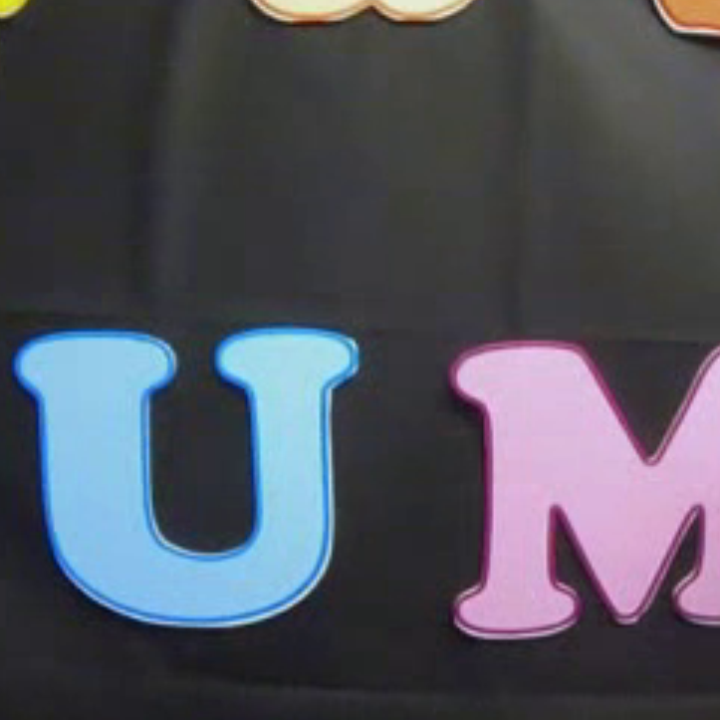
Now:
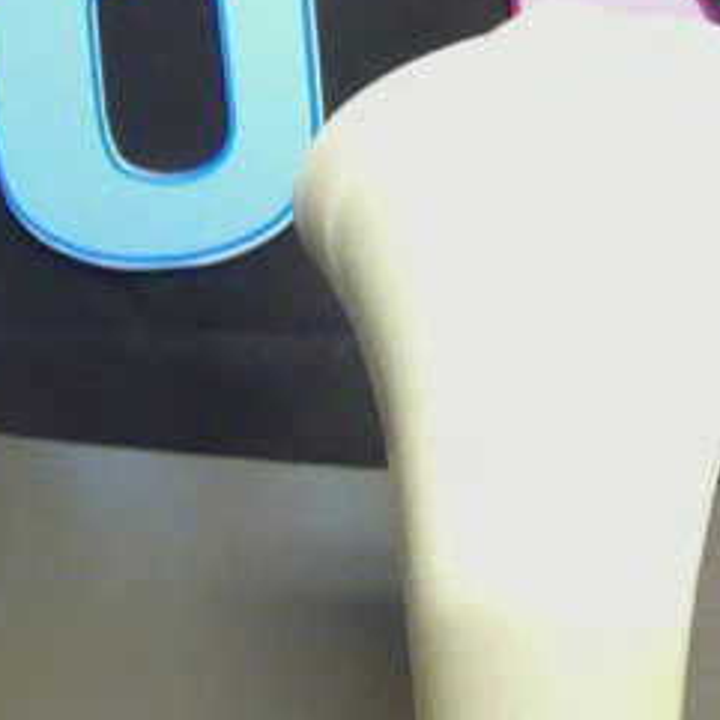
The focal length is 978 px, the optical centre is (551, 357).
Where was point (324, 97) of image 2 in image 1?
[334, 497]
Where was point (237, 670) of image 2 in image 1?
out of view
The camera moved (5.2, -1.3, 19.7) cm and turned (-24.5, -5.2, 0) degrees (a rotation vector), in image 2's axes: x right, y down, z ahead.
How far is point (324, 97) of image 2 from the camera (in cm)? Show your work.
Match in image 1: (334, 497)
Lens distortion: too large to triangulate
Estimated depth ≈ 71.6 cm
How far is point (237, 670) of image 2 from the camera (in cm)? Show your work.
Match in image 1: out of view, so can't triangulate
Estimated depth ≈ 31.3 cm
